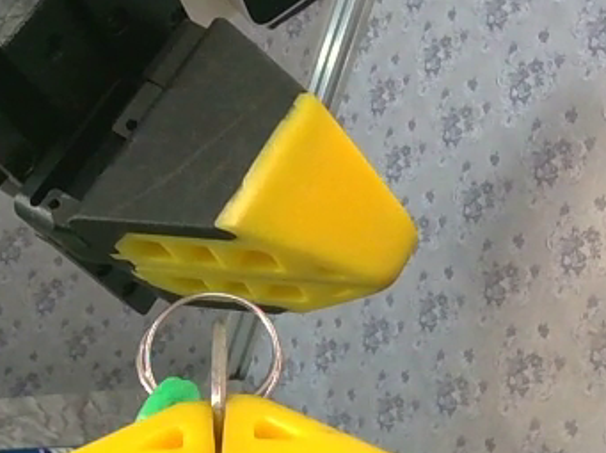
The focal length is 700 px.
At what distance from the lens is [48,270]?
783 millimetres

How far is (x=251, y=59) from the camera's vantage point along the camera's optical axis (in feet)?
0.498

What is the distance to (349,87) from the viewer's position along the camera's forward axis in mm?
896

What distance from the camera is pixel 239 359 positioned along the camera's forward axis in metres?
1.011

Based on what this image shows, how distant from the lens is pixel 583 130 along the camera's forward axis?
0.679m

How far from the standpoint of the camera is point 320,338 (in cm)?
91.2

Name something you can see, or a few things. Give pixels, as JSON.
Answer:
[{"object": "silver keyring", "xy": [210, 340]}]

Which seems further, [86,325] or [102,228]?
[86,325]

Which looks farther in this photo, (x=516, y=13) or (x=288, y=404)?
(x=288, y=404)

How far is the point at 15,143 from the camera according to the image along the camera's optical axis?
0.154 m

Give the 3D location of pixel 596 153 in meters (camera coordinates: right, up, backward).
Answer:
(0.265, 0.068, -0.671)

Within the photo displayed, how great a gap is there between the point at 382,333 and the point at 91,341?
14.14 inches

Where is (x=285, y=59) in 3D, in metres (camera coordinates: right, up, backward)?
(-0.023, 0.210, -0.867)

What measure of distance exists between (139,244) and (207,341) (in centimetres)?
85.7

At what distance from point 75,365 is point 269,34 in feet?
1.574

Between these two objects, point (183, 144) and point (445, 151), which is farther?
point (445, 151)

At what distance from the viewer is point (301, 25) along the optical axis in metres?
0.859

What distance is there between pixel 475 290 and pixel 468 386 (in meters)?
0.098
